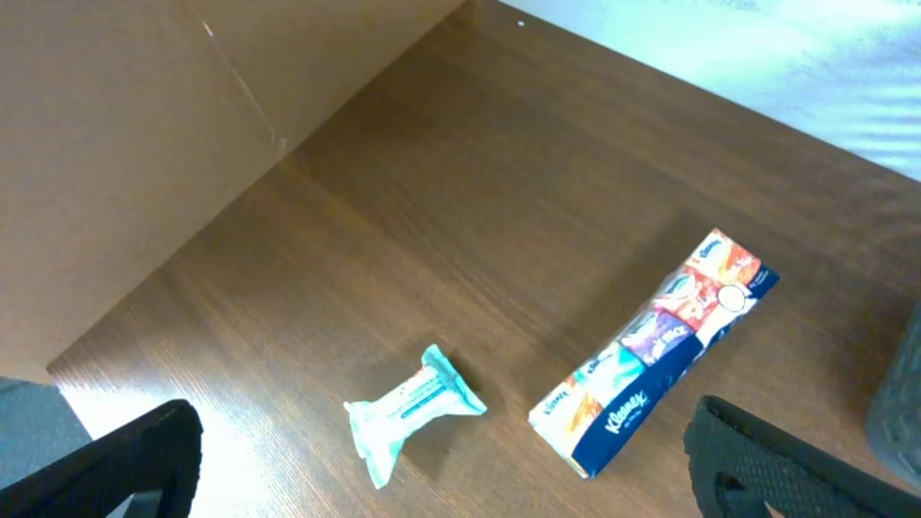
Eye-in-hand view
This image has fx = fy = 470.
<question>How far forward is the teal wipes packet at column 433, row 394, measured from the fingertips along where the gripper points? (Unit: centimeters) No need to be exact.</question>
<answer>Something like 27 cm.</answer>
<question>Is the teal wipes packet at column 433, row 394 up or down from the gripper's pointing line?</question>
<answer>The gripper should go down.</answer>
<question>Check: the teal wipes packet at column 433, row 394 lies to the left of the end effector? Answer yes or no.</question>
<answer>Yes</answer>
